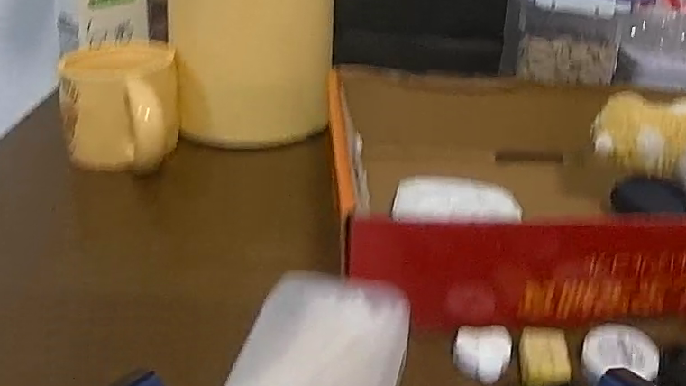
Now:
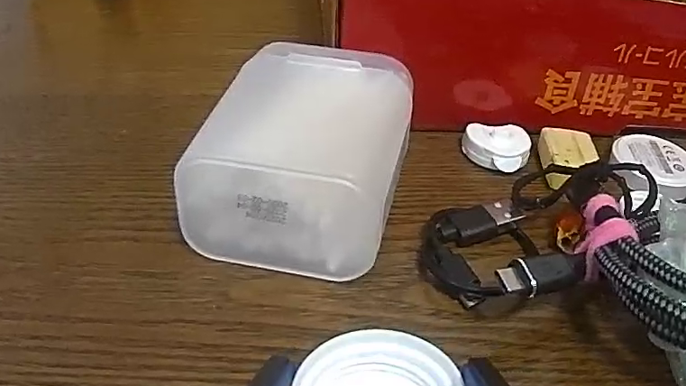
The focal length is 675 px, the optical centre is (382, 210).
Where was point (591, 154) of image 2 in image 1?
[562, 360]
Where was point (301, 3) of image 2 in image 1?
[316, 191]
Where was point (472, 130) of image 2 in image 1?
[461, 339]
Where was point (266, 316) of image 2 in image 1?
out of view
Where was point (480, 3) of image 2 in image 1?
[466, 236]
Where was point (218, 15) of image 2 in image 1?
[242, 205]
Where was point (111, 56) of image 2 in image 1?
[149, 251]
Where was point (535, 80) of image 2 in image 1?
[516, 289]
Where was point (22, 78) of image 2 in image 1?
[71, 269]
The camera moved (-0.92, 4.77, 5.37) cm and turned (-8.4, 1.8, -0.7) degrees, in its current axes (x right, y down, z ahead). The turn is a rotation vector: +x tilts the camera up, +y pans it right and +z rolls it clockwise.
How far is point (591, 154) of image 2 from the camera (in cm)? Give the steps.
Same point in image 1: (562, 360)
Lens distortion: too large to triangulate
Depth by eye ≈ 26.5 cm
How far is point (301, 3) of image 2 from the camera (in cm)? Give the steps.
Same point in image 1: (316, 191)
Lens distortion: too large to triangulate
Depth by eye ≈ 40.9 cm
